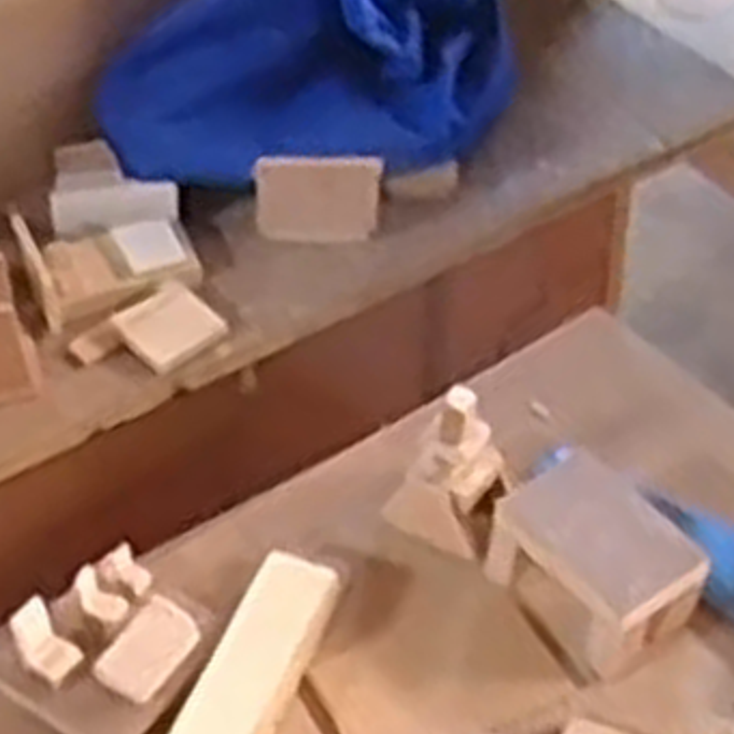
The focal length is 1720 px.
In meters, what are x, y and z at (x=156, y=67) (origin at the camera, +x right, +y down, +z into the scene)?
(-0.128, -0.181, 1.027)

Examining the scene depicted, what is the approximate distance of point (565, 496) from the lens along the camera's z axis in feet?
2.883

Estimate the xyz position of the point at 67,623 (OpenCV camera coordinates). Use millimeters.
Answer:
(-146, 124, 848)

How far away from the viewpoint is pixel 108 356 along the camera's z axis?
3.281ft

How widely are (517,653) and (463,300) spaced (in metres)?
0.368

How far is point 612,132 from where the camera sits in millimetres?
1164

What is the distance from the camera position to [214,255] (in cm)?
106.8

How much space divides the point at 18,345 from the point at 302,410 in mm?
275

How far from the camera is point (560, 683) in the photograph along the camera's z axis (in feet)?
2.885

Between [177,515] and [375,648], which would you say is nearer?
[375,648]

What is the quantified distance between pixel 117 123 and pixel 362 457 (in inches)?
10.27

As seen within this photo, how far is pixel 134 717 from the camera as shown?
2.755ft

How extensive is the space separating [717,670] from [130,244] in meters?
0.417

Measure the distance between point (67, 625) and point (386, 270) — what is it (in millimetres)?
330

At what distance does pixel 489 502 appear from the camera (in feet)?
2.981

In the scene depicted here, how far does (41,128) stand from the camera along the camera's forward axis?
1107mm

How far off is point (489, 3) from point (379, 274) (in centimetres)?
19.1

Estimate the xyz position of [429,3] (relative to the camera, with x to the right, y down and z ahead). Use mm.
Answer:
(40, -230, 1077)

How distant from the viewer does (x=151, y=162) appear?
104.3 centimetres

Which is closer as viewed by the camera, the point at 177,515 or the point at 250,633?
the point at 250,633
